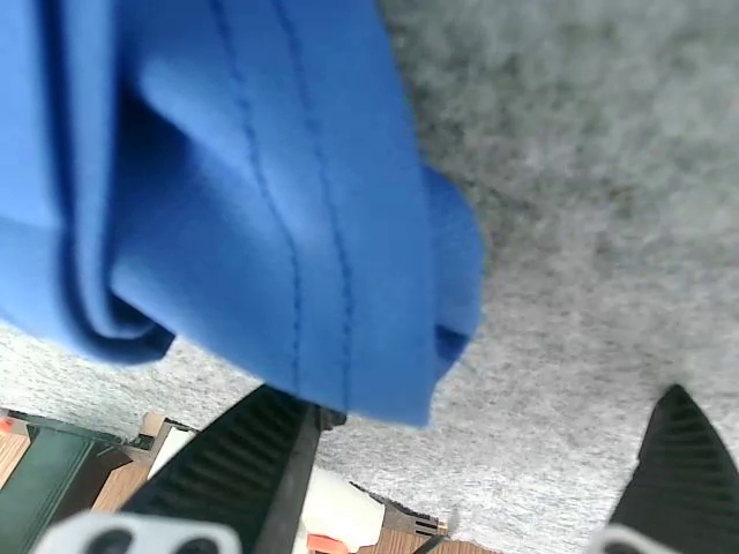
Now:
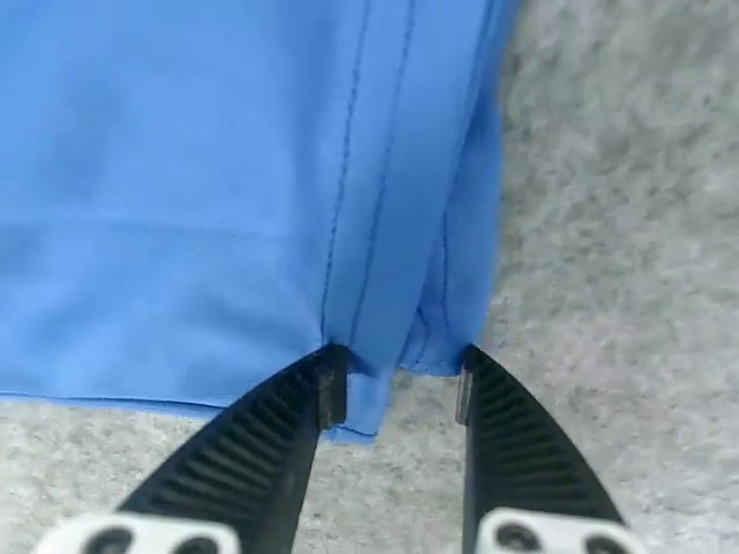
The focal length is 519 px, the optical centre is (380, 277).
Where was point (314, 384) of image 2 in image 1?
moved
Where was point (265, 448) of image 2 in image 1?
on the gripper
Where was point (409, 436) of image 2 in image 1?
[671, 92]
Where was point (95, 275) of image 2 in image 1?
out of view
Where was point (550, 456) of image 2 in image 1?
on the gripper
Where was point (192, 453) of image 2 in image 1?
on the gripper
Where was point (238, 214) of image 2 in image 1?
out of view
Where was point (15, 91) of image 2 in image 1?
out of view
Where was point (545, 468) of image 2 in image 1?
on the gripper
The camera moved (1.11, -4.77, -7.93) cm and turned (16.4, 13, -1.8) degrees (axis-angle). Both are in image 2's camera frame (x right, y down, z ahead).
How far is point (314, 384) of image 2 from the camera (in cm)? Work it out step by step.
Same point in image 1: it moved, so can't triangulate
Depth by eye: about 11.5 cm
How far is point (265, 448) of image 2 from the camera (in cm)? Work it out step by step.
Same point in image 1: it moves with the camera, so can't triangulate
Depth by eye: about 9.5 cm
